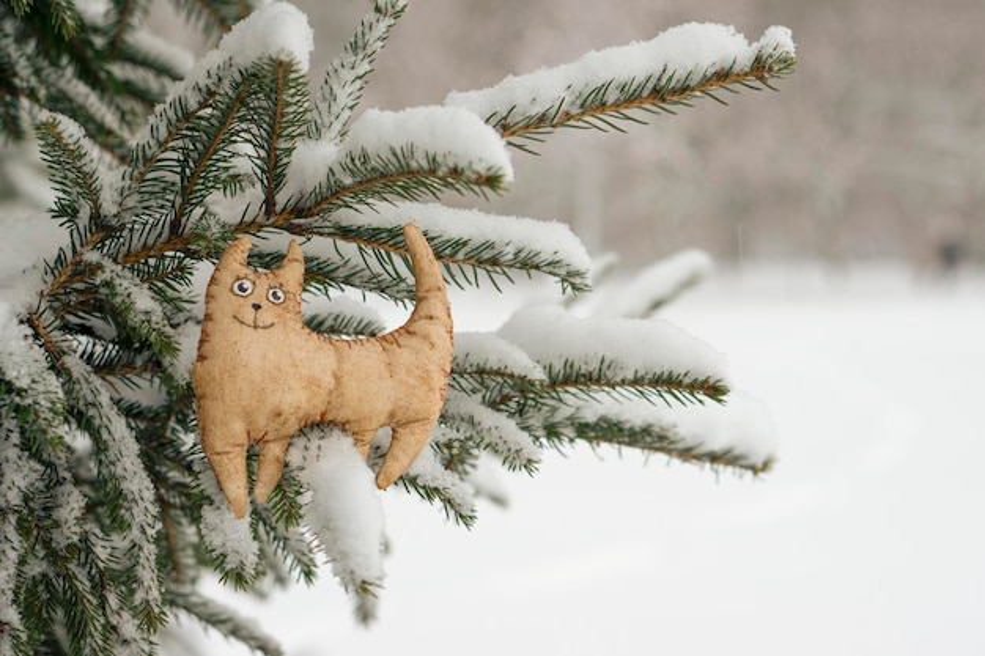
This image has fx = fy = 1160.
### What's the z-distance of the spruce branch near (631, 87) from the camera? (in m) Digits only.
0.578

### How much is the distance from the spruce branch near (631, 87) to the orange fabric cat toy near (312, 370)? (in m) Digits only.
0.213

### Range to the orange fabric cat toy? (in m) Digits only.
0.573

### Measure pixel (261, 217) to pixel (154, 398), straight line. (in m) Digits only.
0.197

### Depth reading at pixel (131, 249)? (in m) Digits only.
0.620

